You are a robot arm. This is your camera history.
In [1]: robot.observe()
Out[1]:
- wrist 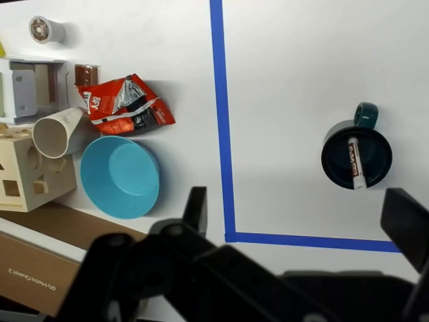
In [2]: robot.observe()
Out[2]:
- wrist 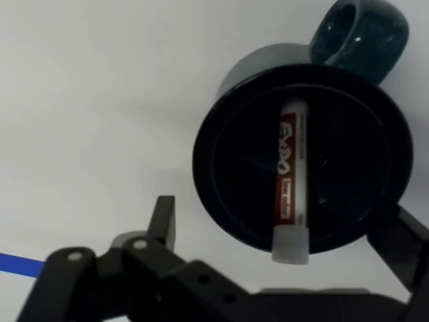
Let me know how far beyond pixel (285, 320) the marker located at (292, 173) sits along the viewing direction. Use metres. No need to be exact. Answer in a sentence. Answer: The distance from the camera to the marker located at (292, 173) exceeds that to pixel (285, 320) by 0.11 metres.
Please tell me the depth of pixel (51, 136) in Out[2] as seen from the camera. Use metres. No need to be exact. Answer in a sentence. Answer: Pixel (51, 136) in Out[2] appears at a camera distance of 0.28 metres.
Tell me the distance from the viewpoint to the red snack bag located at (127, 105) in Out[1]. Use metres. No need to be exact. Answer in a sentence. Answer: The red snack bag located at (127, 105) in Out[1] appears at a camera distance of 0.62 metres.
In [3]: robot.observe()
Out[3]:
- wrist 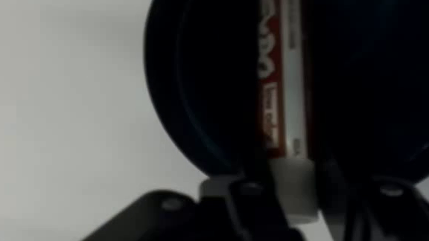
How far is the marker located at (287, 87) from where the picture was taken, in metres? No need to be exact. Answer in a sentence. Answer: In camera coordinates, the marker located at (287, 87) has a depth of 0.16 metres.
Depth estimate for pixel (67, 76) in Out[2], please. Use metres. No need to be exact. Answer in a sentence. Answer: Pixel (67, 76) in Out[2] appears at a camera distance of 0.26 metres.
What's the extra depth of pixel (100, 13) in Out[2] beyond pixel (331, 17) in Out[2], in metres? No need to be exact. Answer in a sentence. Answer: With pixel (331, 17) in Out[2] set to zero depth, pixel (100, 13) in Out[2] sits at 0.04 metres.
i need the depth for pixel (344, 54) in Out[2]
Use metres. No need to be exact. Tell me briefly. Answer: Pixel (344, 54) in Out[2] is at a depth of 0.16 metres.
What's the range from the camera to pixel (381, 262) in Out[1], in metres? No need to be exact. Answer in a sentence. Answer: Judging by eye, pixel (381, 262) in Out[1] is 0.62 metres from the camera.
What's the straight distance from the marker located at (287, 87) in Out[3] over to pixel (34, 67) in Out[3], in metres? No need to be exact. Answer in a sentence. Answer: Measured in 3D, the distance from the marker located at (287, 87) in Out[3] to pixel (34, 67) in Out[3] is 0.15 metres.
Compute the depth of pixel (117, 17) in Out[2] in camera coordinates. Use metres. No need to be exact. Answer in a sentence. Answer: Pixel (117, 17) in Out[2] has a depth from the camera of 0.24 metres.
